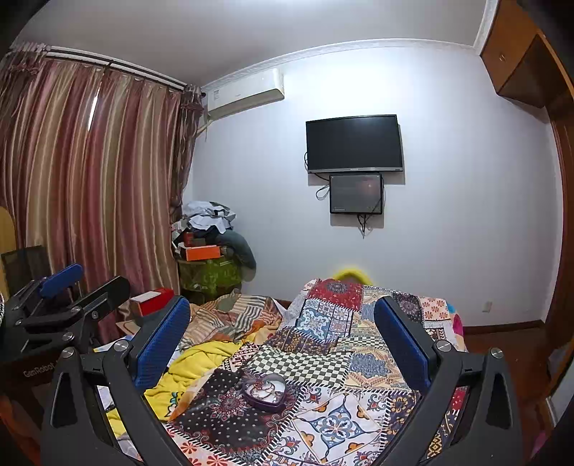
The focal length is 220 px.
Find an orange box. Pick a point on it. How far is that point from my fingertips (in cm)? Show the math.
Where the fingertips would meet: at (281, 298), depth: about 12.9 cm
Orange box: at (198, 253), depth: about 166.7 cm
Forward = object depth - fingertip depth = 166.7 - 12.9 = 153.8 cm
Right of the fingertips: about -64.6 cm
Down from the fingertips: about 9.1 cm
Straight-line distance = sqrt(forward^2 + right^2 + down^2) = sqrt(153.8^2 + (-64.6)^2 + 9.1^2) = 167.1 cm
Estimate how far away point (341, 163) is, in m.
1.530
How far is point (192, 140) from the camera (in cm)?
211.3
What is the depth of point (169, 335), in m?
0.090
